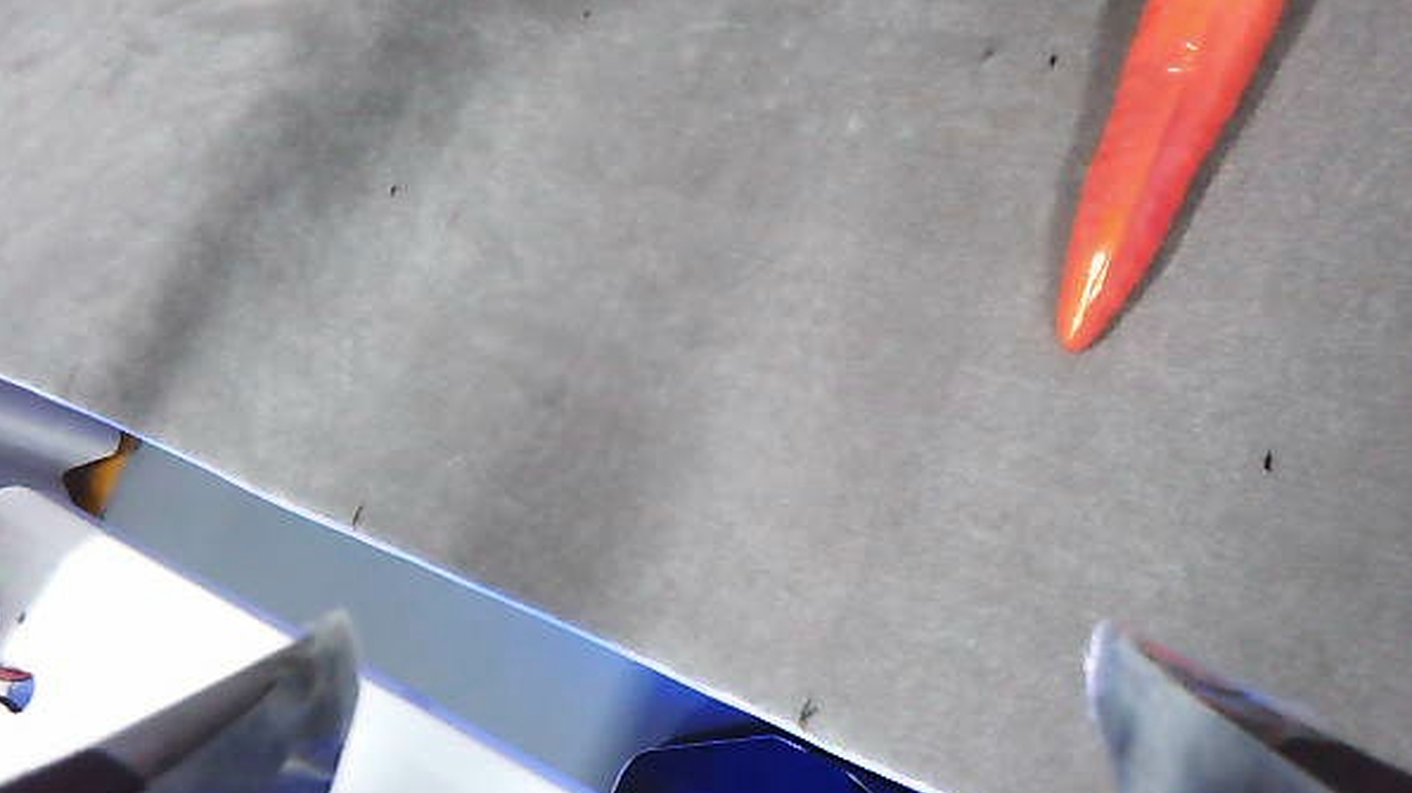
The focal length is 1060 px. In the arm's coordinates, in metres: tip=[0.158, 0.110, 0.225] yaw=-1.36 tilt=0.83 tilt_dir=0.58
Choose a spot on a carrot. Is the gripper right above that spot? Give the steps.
Carrot: pixel (1171, 112)
Where the gripper would land: (994, 787)
Offset right in the image ≈ 0.078 m
Offset up in the image ≈ 0.195 m
Image right, in the arm's axes = (cos(yaw), sin(yaw)) = (cos(-1.36), sin(-1.36)) = (0.209, -0.978)
Image up, in the arm's axes = (-sin(yaw), cos(yaw)) = (0.978, 0.209)
Move = offset right × image right + offset up × image up = 0.078 × (0.209, -0.978) + 0.195 × (0.978, 0.209) = (0.207, -0.036) m
New position = tip + move = (0.158, 0.110) + (0.207, -0.036) = (0.365, 0.074) m
Length of the move = √(0.207² + (-0.036)²) = 0.210 m
Lined up (within 0.02 m)? 0.210 ≥ 0.02, so no
